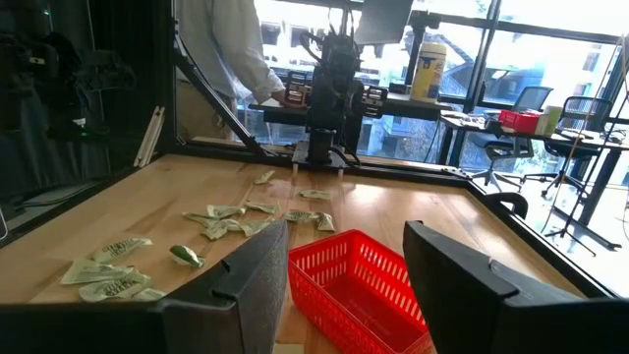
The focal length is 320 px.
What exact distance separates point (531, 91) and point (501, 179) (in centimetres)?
95.8

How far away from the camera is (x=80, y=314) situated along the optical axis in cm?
3.5

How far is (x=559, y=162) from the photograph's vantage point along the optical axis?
338.9 cm

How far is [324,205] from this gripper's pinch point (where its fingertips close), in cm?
48.2

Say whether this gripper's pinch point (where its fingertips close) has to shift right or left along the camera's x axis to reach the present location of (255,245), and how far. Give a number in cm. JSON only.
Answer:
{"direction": "left", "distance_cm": 2.8}

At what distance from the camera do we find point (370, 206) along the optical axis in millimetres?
612

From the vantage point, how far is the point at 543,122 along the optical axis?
233.1 cm

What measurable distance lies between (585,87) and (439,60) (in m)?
3.210

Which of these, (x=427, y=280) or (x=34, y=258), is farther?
(x=34, y=258)

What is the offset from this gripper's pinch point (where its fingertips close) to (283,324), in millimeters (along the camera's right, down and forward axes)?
(-46, 125, 202)

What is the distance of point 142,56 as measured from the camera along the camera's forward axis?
0.709 meters

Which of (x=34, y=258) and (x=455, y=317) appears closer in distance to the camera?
(x=455, y=317)

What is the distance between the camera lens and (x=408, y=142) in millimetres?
3269

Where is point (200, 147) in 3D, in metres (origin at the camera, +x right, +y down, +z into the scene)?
(-0.286, -0.071, 0.758)

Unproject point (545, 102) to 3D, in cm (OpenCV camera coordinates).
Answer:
(236.1, -78.8, 331.4)

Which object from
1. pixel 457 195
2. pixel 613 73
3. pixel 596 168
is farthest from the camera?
pixel 613 73

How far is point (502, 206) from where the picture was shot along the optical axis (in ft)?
2.121

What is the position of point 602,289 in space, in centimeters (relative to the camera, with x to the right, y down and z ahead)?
(36.2, 14.3, 40.6)

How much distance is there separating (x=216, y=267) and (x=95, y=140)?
85.2 cm

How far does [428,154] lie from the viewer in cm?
320.1

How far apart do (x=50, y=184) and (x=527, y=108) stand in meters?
4.276

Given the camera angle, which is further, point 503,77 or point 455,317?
point 503,77

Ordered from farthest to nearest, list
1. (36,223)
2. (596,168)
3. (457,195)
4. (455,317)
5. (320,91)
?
(596,168) → (457,195) → (320,91) → (36,223) → (455,317)

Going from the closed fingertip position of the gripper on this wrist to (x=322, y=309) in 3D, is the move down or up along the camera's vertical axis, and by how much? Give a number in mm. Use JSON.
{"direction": "down", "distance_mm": 101}

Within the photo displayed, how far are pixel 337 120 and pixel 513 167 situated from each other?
3462 mm

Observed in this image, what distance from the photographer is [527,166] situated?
136.23 inches

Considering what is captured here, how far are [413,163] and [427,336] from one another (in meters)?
0.658
